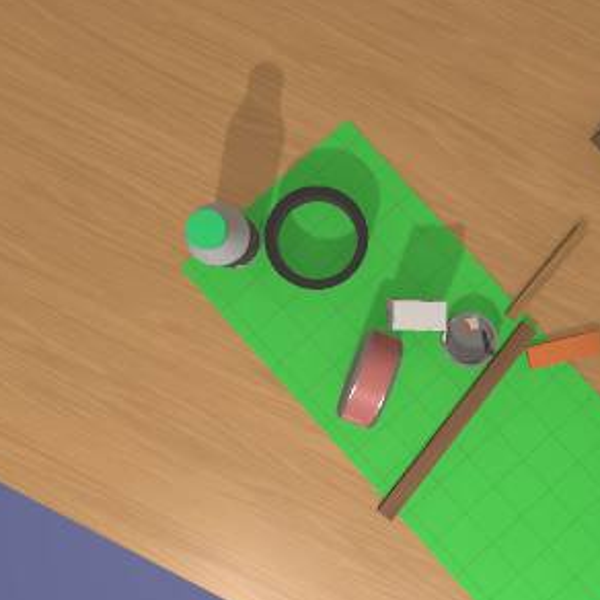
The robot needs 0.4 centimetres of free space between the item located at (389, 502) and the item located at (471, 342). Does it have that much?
Yes

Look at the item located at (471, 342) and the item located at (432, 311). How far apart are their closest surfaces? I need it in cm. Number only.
0.8

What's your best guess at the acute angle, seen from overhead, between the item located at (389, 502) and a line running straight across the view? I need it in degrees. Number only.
52

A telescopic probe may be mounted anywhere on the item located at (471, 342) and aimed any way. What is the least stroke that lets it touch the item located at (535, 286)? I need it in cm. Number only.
1.8

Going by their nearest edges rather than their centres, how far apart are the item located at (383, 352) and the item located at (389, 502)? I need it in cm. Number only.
6.1

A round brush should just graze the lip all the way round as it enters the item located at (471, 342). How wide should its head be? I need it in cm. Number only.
4.6

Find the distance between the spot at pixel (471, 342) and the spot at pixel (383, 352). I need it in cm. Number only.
11.5

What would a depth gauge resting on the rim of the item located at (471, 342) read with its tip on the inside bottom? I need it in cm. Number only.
1.9

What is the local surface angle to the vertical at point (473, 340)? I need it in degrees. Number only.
90

